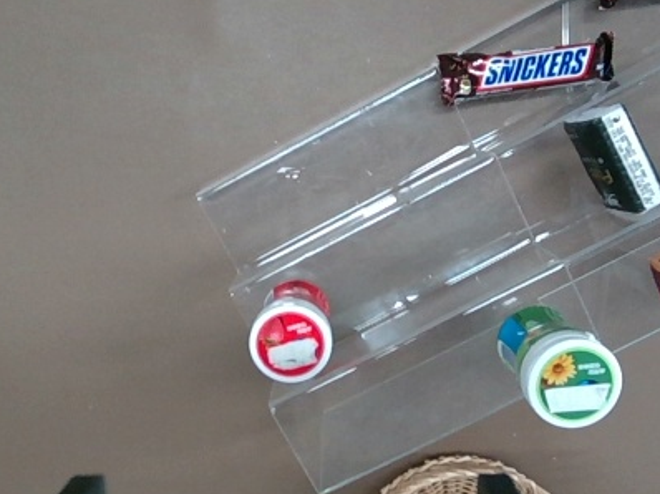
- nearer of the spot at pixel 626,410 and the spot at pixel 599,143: the spot at pixel 599,143
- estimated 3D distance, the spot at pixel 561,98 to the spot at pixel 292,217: 0.249 metres
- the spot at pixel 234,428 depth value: 0.612 metres
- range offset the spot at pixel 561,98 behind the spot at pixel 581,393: 0.196 metres
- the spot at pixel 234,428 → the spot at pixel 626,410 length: 0.364 metres
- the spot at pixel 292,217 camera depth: 0.581 metres
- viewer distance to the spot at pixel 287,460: 0.616 metres
